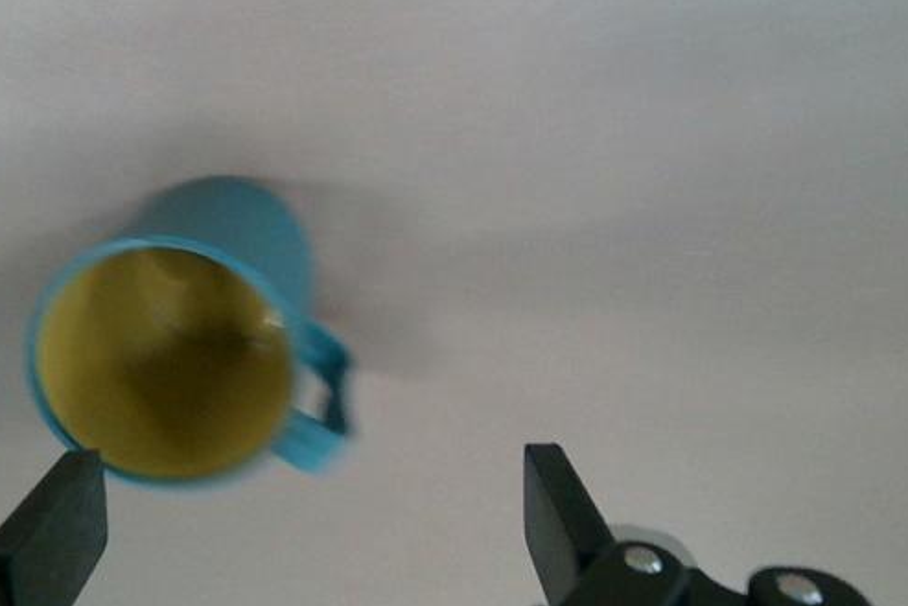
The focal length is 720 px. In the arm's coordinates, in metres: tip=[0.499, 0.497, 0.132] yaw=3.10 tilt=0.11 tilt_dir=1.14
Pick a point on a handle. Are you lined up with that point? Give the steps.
Handle: pixel (312, 441)
Where the gripper would land: (346, 280)
Error right in the picture ≈ -0.013 m
Error up in the picture ≈ -0.055 m
Picture right, in the arm's axes = (cos(yaw), sin(yaw)) = (cos(3.10), sin(3.10)) = (-0.999, 0.042)
Picture up, in the arm's axes = (-sin(yaw), cos(yaw)) = (-0.042, -0.999)
Move = error right × picture right + error up × picture up = -0.013 × (-0.999, 0.042) + (-0.055) × (-0.042, -0.999) = (0.015, 0.054) m
Goal = tip + move = (0.499, 0.497) + (0.015, 0.054) = (0.514, 0.551) m
Length of the move = √(0.015² + 0.054²) = 0.056 m
Lined up (within 0.02 m)? 0.056 ≥ 0.02, so no
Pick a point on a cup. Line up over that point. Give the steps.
Cup: pixel (177, 343)
Where the gripper would land: (346, 280)
Error right in the picture ≈ -0.068 m
Error up in the picture ≈ -0.024 m
Picture right, in the arm's axes = (cos(yaw), sin(yaw)) = (cos(3.10), sin(3.10)) = (-0.999, 0.042)
Picture up, in the arm's axes = (-sin(yaw), cos(yaw)) = (-0.042, -0.999)
Move = error right × picture right + error up × picture up = -0.068 × (-0.999, 0.042) + (-0.024) × (-0.042, -0.999) = (0.069, 0.021) m
Goal = tip + move = (0.499, 0.497) + (0.069, 0.021) = (0.568, 0.518) m
Length of the move = √(0.069² + 0.021²) = 0.072 m
Lined up to begin with (within 0.02 m)? 0.072 ≥ 0.02, so no
